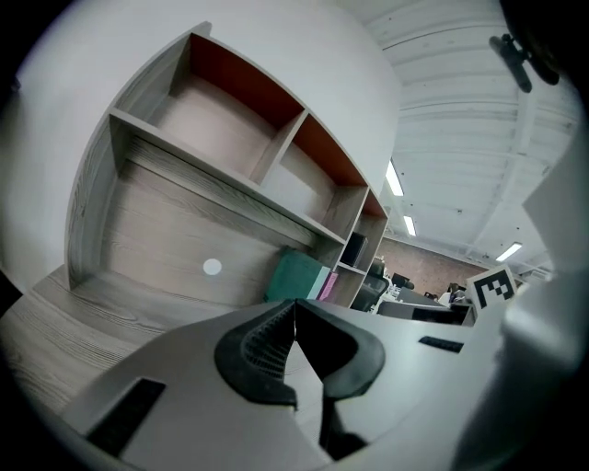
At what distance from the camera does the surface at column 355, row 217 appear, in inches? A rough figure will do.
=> Estimated at 16 in.
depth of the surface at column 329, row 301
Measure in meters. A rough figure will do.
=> Around 0.64 m.
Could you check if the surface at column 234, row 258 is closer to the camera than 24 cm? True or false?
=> false
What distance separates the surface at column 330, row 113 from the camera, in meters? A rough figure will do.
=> It's 0.42 m away.
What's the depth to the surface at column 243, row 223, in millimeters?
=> About 363 mm from the camera.
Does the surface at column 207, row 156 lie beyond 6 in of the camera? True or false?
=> true
